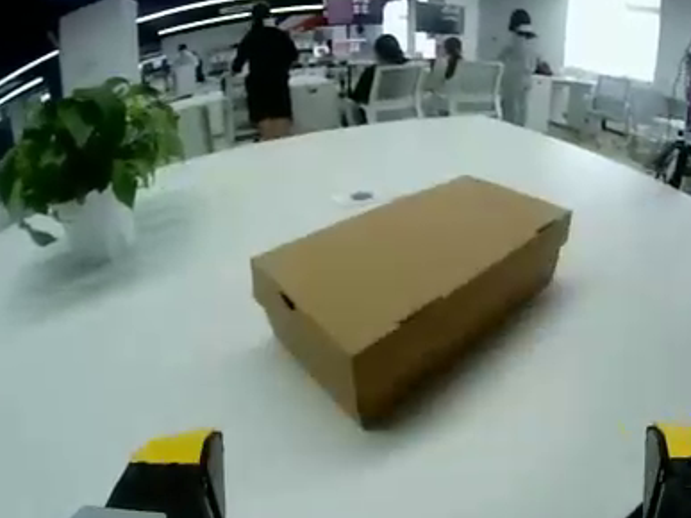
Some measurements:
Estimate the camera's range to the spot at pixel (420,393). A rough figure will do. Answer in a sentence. In camera coordinates, the spot at pixel (420,393) has a depth of 30cm.
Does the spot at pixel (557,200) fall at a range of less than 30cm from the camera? No.
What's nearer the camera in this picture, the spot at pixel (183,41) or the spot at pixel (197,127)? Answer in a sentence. Comparing the spot at pixel (183,41) and the spot at pixel (197,127), the smaller distance from the camera belongs to the spot at pixel (197,127).
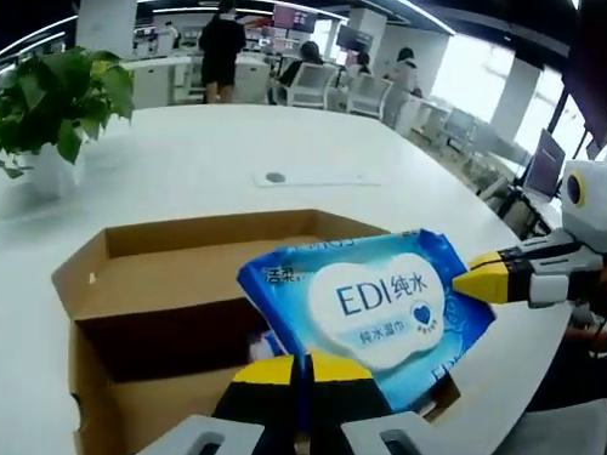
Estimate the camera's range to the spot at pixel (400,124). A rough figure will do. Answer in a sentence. In camera coordinates, the spot at pixel (400,124) has a depth of 372cm.
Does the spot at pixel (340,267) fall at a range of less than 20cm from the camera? Yes.
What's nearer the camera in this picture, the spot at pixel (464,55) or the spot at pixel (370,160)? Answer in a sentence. Comparing the spot at pixel (464,55) and the spot at pixel (370,160), the smaller distance from the camera belongs to the spot at pixel (370,160).
